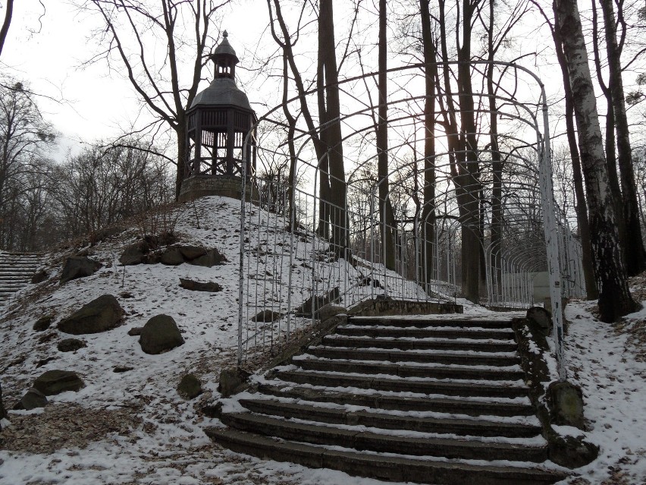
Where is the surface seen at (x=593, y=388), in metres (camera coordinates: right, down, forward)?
(2.79, 1.51, 4.64)

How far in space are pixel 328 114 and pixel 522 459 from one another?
10.7 meters

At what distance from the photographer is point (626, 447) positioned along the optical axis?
146 inches

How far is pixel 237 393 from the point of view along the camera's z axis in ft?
18.1

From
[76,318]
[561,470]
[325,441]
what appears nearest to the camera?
[561,470]

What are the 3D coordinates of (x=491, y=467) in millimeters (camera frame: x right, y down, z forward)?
(1360, 1809, 3619)

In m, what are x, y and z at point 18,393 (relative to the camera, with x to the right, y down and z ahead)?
(-4.02, 1.99, 5.92)

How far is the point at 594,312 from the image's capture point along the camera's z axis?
269 inches

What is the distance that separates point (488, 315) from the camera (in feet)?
23.7

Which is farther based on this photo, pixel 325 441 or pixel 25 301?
pixel 25 301

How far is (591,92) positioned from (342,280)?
6.73 metres

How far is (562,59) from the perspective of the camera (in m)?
11.3

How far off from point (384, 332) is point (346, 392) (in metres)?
1.45

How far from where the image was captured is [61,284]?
32.7 feet

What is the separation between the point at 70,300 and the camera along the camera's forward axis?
29.1 feet

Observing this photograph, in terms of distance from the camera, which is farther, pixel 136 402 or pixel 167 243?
pixel 167 243

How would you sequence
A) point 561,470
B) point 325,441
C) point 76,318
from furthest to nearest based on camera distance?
point 76,318 → point 325,441 → point 561,470

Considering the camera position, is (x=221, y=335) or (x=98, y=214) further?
(x=98, y=214)

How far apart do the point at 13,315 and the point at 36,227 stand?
21729 mm

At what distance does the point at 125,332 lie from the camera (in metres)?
7.68

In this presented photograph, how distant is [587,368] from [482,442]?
6.72ft

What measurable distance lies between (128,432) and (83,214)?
1292cm

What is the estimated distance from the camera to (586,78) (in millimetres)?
6406
